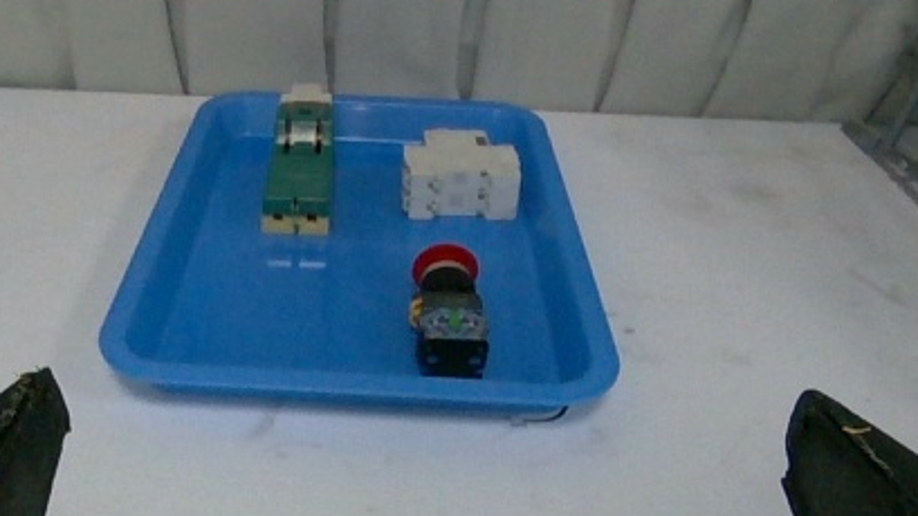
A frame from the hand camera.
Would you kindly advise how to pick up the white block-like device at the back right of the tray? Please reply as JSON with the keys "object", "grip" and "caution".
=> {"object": "white block-like device", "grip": "hold it gently by two opposite sides of its body", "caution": "avoid squeezing too hard or dropping it"}
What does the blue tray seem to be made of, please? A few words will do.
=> Smooth, shiny plastic
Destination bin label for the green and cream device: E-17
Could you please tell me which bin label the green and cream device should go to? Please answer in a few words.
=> Bin E-17
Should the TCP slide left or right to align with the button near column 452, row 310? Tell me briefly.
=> Should be right.
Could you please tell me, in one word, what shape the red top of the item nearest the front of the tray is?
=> Round
